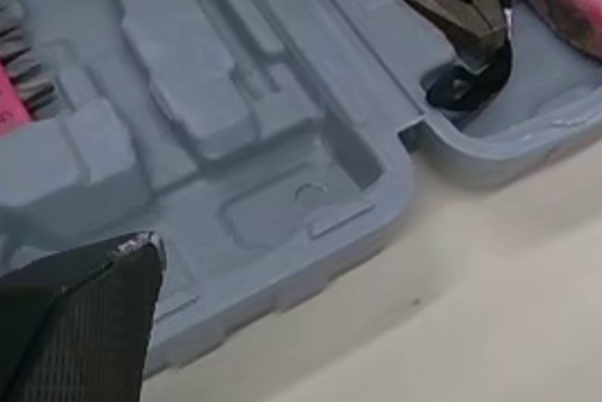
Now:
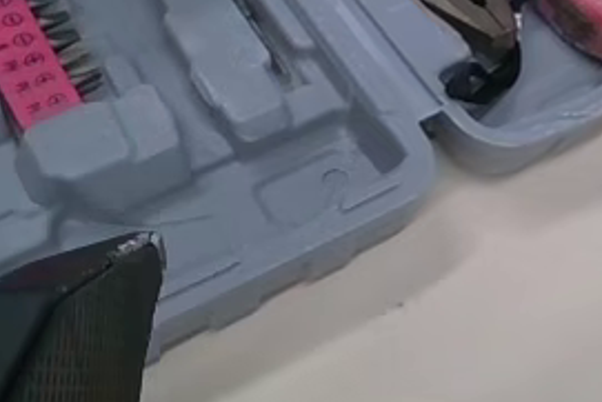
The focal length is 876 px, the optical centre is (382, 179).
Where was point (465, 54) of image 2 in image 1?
[449, 56]
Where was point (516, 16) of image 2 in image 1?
[506, 12]
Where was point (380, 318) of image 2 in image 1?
[356, 353]
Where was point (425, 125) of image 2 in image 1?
[404, 136]
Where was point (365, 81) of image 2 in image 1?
[339, 89]
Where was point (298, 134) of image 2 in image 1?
[268, 147]
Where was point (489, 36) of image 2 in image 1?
[476, 35]
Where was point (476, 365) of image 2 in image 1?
out of view
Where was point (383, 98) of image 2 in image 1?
[358, 108]
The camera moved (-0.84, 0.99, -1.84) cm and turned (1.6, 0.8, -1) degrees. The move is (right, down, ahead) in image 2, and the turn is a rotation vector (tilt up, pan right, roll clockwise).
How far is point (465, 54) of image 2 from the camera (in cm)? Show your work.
Match in image 1: (449, 56)
Lens distortion: small
With the camera's turn undone = (449, 56) rotated by (-1.6, -0.8, 1) degrees = (438, 82)
Shift in y = 82 - 54 = 28 px
Pixels from centre = 82 - 179 = -97 px
Depth = (focal length · move down - pixels from centre · move ahead) / shift = (876 · 0.99 - (-97) · (-1.84)) / 28 = (867.24 - 178.48) / 28 = 688.76 / 28 = 24.6 cm
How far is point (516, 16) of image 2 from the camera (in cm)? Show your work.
Match in image 1: (506, 12)
Lens distortion: small
With the camera's turn undone = (506, 12) rotated by (-1.6, -0.8, 1) degrees = (496, 40)
Shift in y = 40 - 16 = 24 px
Pixels from centre = 40 - 179 = -139 px
Depth = (focal length · move down - pixels from centre · move ahead) / shift = (876 · 0.99 - (-139) · (-1.84)) / 24 = (867.24 - 255.76) / 24 = 611.48 / 24 = 25.5 cm
